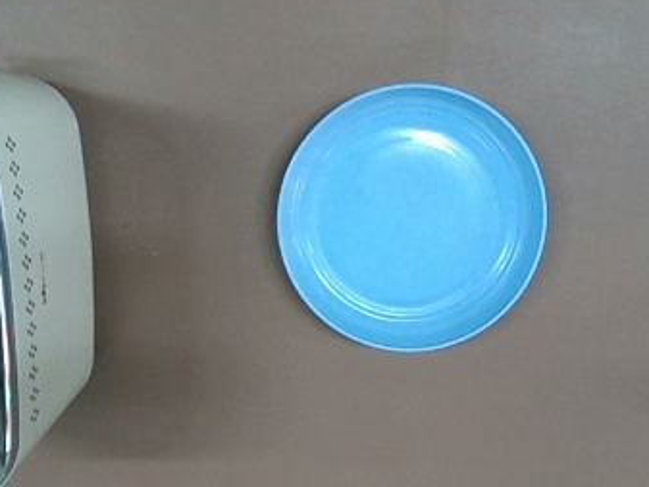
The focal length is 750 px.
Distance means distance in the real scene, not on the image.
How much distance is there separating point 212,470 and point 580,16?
1.483 feet

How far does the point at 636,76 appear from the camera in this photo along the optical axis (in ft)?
1.840

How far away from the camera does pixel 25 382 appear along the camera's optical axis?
1.382ft

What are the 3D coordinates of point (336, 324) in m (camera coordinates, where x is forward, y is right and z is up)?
(0.564, 0.009, -0.061)

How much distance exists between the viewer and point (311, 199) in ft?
1.822

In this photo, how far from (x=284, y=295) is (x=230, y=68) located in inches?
6.90

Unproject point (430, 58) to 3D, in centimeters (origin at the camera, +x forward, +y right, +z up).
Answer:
(55.4, 7.8, 13.6)

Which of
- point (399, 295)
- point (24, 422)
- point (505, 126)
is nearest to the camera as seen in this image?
point (24, 422)

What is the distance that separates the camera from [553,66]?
55.8 cm

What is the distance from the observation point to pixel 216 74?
1.807 feet

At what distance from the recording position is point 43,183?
17.86 inches

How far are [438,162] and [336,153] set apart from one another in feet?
0.251

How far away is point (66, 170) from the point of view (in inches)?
19.60

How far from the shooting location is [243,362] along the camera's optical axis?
58.7cm

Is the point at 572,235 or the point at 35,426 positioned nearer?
the point at 35,426

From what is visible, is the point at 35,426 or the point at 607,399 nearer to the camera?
the point at 35,426

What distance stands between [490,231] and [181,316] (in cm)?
24.5
